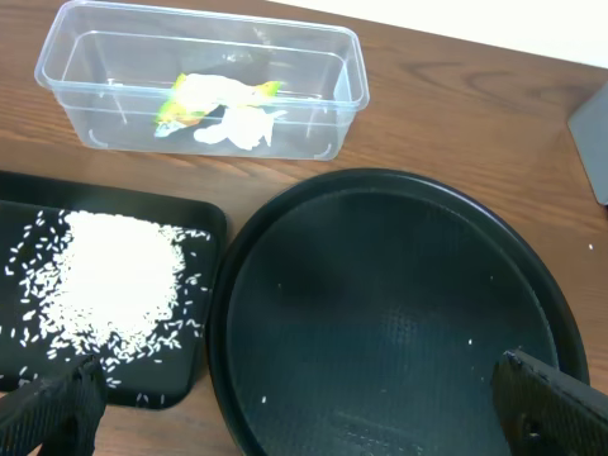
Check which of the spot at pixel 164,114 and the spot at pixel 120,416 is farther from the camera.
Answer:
The spot at pixel 164,114 lies farther out.
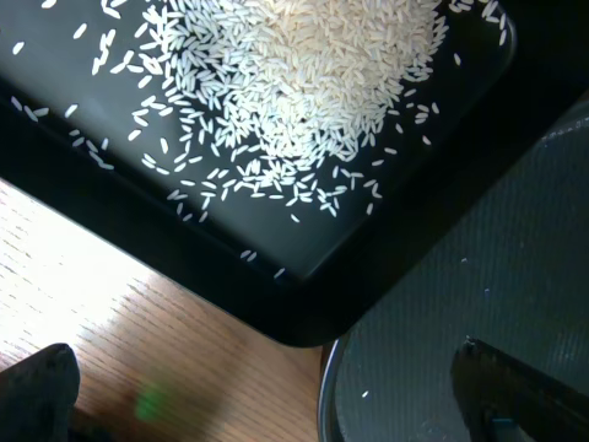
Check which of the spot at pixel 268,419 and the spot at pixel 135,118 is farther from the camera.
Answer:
The spot at pixel 268,419 lies farther out.
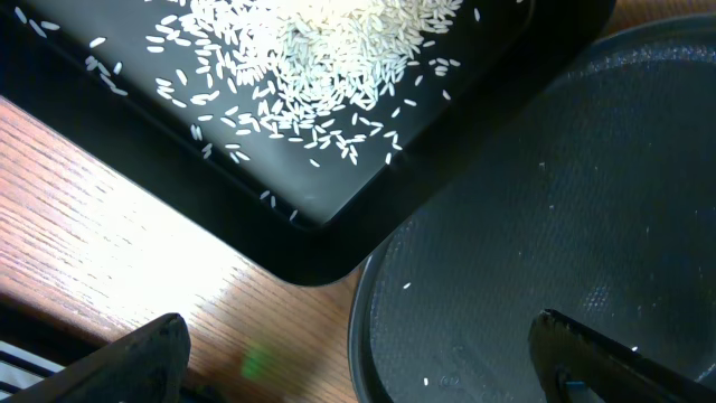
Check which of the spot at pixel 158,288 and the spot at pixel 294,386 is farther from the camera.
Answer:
The spot at pixel 294,386 lies farther out.
